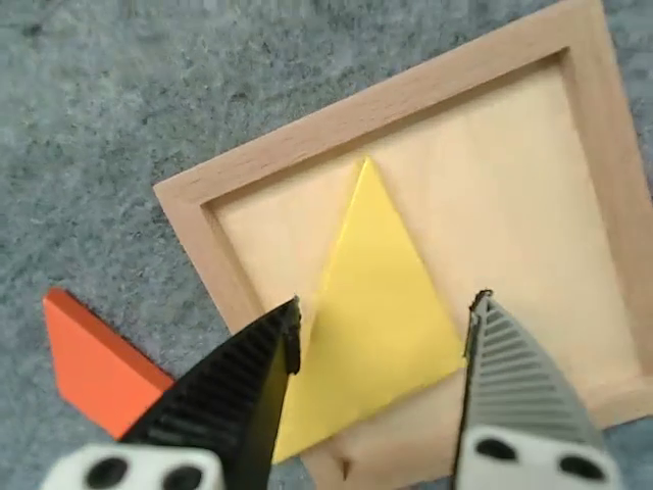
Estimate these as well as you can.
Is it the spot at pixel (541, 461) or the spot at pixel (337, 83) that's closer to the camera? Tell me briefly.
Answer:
The spot at pixel (541, 461) is the nearer one.
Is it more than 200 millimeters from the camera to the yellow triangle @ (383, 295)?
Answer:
no
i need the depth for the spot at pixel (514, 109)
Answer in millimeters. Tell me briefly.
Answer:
Somewhere near 122 millimeters.
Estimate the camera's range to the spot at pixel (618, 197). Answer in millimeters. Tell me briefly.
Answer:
The camera is 122 millimeters from the spot at pixel (618, 197).
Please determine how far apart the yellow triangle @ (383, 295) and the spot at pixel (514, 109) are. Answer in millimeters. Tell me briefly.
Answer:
I'd say 61 millimeters.
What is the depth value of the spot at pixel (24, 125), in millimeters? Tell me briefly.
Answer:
Roughly 131 millimeters from the viewpoint.
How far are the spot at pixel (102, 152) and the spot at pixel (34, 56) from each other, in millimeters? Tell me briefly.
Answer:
My estimate is 30 millimeters.
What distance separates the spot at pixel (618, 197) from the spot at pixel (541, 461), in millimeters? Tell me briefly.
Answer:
About 81 millimeters, straight-line.
